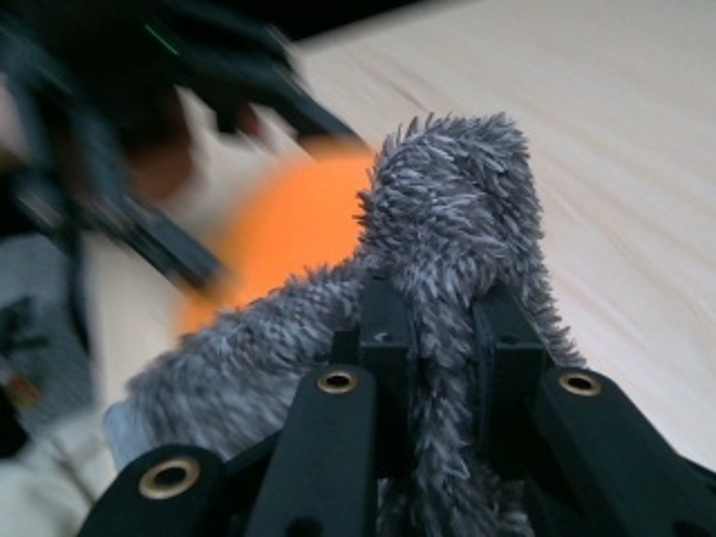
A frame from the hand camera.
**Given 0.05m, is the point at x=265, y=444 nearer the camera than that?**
no

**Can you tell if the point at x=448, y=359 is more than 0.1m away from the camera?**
no

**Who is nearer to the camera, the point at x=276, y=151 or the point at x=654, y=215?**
the point at x=654, y=215

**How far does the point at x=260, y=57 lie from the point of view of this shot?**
roughly 0.212m

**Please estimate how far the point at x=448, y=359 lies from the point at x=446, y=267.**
roughly 0.016m

